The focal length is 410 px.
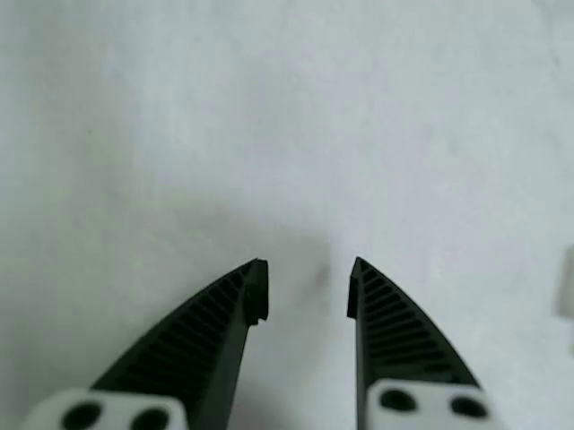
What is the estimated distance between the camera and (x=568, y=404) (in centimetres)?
18.2

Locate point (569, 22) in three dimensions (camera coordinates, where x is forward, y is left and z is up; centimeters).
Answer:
(16.7, -12.0, 7.7)

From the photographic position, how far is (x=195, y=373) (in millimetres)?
86

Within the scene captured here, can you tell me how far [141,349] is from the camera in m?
0.091

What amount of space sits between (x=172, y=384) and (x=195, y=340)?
0.53 inches

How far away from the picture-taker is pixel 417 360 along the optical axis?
0.087 meters

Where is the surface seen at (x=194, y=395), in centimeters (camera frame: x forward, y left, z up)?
(8.1, 1.6, -3.7)

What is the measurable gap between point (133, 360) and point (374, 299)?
6.1 cm

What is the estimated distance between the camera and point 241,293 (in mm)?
114

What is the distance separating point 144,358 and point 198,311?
0.062 feet

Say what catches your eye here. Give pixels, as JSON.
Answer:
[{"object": "plain white bench", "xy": [287, 117]}]

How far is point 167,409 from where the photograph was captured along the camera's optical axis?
2.87 inches

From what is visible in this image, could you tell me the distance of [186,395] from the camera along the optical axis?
8.1 centimetres

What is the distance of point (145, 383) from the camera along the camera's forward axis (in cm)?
8.3
